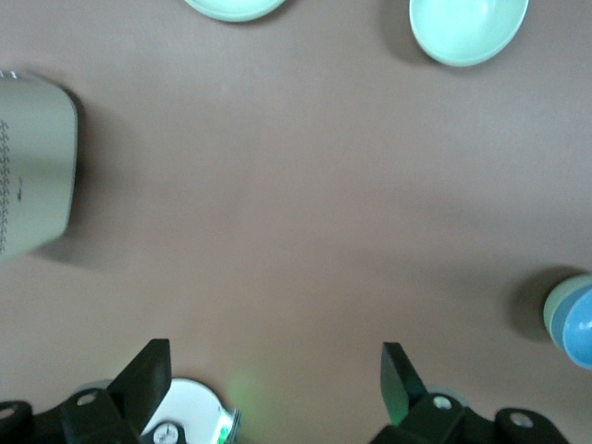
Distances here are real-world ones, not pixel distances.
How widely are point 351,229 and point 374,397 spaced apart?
1.070 feet

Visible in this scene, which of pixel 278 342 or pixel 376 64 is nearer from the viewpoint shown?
pixel 376 64

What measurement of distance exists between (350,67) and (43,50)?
1.447 ft

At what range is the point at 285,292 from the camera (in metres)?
0.604

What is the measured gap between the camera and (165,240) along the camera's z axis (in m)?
0.590

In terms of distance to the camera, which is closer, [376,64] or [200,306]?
[376,64]

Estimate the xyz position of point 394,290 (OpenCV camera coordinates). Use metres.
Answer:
(0.157, 0.107, 0.590)

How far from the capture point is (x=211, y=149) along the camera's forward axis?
541 millimetres

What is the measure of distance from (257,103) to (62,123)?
0.272 meters

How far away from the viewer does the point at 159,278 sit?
61.2 cm

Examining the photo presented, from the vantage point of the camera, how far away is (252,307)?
616 millimetres

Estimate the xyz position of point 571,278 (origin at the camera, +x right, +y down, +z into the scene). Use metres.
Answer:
(0.422, 0.082, 0.550)

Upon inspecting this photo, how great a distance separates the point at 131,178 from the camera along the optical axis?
563 millimetres

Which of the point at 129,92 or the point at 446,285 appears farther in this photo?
the point at 446,285

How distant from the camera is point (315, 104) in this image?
51.2 cm

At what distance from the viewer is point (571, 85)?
485mm

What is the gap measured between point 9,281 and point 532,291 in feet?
2.934

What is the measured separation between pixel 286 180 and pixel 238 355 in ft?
1.088

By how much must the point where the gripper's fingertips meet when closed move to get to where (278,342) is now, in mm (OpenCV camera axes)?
(-25, 144, 469)

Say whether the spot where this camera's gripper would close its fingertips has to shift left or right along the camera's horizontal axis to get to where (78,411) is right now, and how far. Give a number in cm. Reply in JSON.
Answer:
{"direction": "left", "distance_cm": 5.2}

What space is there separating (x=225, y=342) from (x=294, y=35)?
1.672ft

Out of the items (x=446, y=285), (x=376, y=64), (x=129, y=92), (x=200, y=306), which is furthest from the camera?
(x=200, y=306)

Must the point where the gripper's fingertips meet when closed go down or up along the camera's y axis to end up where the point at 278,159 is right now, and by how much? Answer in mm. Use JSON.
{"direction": "up", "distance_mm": 162}

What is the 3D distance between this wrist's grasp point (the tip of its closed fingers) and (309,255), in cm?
41.8

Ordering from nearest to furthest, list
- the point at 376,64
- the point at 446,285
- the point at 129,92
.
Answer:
the point at 376,64 → the point at 129,92 → the point at 446,285

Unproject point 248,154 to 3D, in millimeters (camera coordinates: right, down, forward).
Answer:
(-76, -107, 540)

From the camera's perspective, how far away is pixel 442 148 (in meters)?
0.519
